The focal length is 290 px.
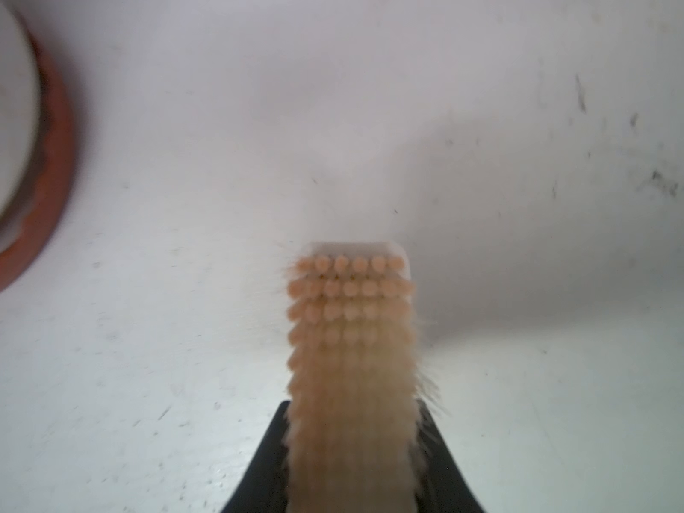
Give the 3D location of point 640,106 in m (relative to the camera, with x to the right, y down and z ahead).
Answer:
(0.180, -0.084, 0.167)

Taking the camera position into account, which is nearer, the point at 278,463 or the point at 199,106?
the point at 278,463

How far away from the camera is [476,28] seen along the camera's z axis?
180 millimetres

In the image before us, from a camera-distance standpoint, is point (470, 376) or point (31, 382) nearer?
point (470, 376)

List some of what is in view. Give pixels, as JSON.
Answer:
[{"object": "bristles", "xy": [349, 319]}]

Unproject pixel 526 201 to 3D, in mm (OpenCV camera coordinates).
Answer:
(110, -31, 168)

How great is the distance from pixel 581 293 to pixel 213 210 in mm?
225

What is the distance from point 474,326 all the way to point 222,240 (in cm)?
16.0

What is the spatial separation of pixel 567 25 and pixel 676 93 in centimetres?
7.5

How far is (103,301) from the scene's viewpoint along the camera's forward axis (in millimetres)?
185

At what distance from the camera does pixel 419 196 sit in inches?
6.85

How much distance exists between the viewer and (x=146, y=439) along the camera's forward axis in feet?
0.576

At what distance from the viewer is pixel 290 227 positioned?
0.587ft

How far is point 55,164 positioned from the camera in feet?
0.571

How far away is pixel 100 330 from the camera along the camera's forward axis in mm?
184

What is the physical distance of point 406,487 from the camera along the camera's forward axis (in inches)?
2.45

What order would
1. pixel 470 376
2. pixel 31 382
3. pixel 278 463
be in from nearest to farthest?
pixel 278 463, pixel 470 376, pixel 31 382

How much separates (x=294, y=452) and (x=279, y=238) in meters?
0.129
